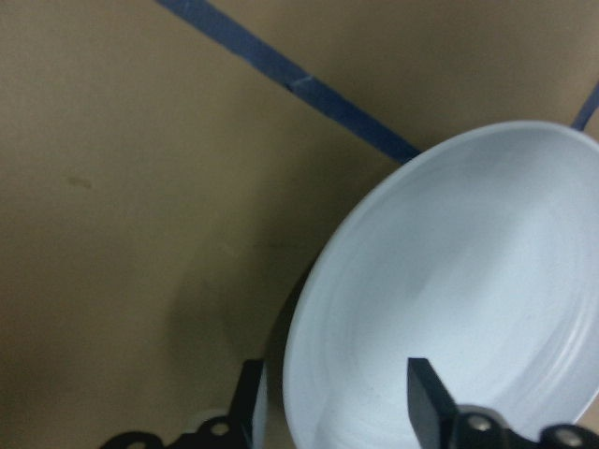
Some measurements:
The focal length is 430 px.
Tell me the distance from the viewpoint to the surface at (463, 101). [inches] 8.2 inches.
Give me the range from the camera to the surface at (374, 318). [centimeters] 20.8 centimeters.
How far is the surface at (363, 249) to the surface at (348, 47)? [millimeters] 87 millimeters.
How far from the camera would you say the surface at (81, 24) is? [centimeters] 15.0 centimeters.
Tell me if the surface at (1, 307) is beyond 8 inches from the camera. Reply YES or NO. NO.
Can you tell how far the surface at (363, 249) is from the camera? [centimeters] 19.6 centimeters.
